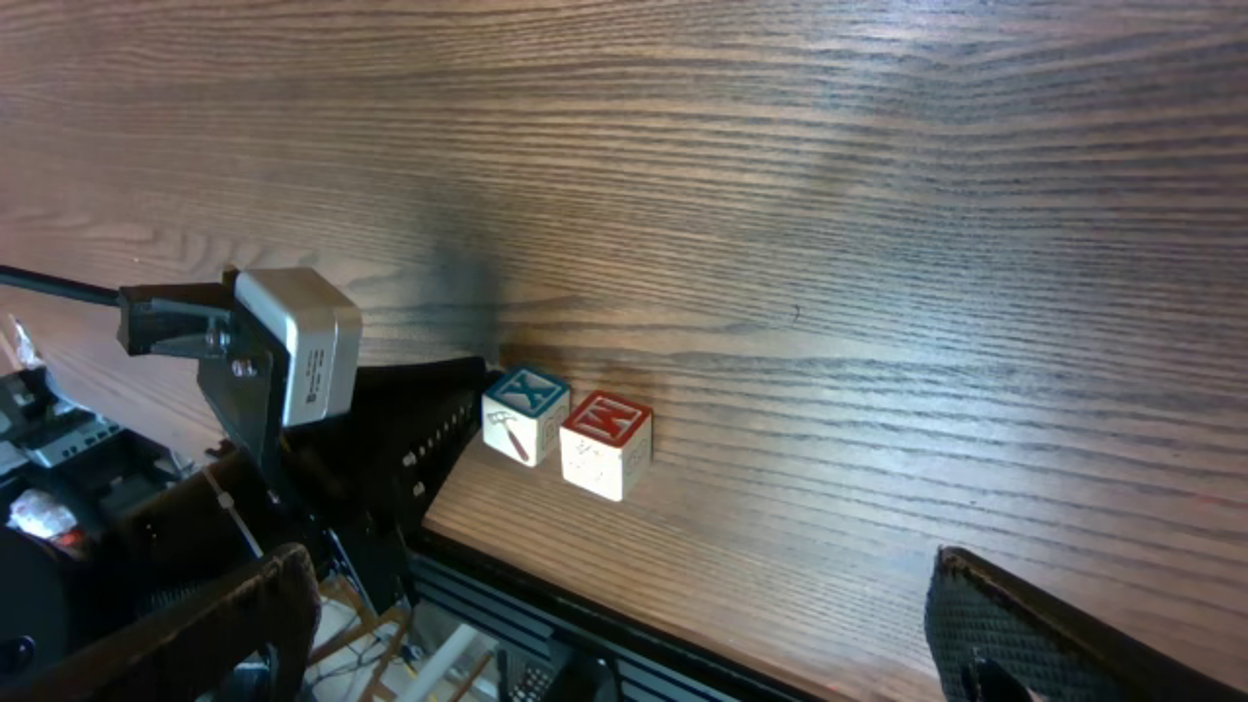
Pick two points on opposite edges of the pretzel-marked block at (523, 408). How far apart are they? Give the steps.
Actual size ~ 4.1 cm
Edge pixels: (507, 454), (537, 371)
Apparent size = sqrt((537 - 507)**2 + (454 - 371)**2) = 88 px
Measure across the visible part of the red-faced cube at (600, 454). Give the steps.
Actual size ~ 4.2 cm
Edge pixels: (587, 487), (625, 397)
Apparent size = sqrt((625 - 587)**2 + (487 - 397)**2) = 98 px
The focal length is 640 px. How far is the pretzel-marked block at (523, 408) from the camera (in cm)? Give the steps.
Depth = focal length * actual size / apparent size = 640 * 4.1 / 88 = 29.8 cm
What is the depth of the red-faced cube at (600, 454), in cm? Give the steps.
Depth = focal length * actual size / apparent size = 640 * 4.2 / 98 = 27.4 cm
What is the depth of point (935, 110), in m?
0.17
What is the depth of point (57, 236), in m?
0.55
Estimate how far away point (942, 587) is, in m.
0.09
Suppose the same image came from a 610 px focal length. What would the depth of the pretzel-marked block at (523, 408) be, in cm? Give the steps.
Depth = focal length * actual size / apparent size = 610 * 4.1 / 88 = 28.4 cm
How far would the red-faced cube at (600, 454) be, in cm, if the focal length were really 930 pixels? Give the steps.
Depth = focal length * actual size / apparent size = 930 * 4.2 / 98 = 39.9 cm
